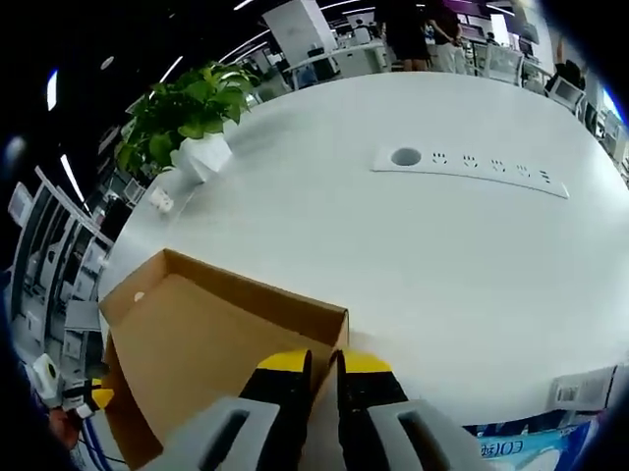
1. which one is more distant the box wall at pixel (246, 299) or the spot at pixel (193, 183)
the spot at pixel (193, 183)
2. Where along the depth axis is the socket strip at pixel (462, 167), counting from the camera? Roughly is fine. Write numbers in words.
twenty centimetres
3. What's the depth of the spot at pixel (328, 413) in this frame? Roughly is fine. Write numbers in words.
twelve centimetres
